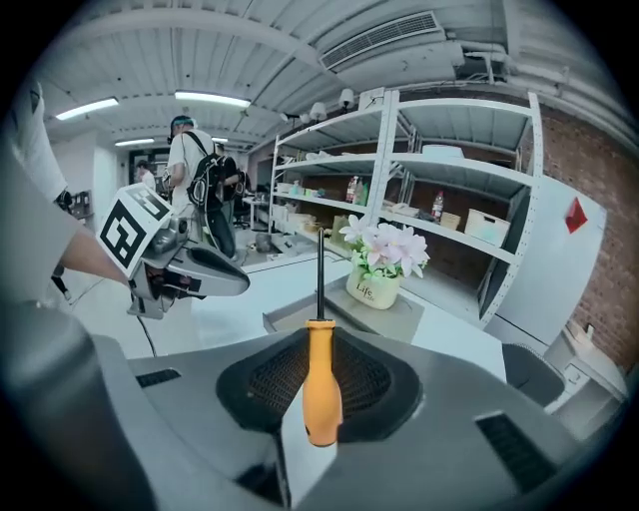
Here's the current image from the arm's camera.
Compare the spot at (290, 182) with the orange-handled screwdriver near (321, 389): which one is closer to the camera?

the orange-handled screwdriver near (321, 389)

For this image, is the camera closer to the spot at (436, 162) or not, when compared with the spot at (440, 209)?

yes

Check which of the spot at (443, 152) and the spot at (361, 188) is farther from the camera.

the spot at (361, 188)

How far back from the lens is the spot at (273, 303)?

roughly 0.364 m

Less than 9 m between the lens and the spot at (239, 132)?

yes

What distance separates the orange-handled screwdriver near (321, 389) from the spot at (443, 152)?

roughly 1.161 m

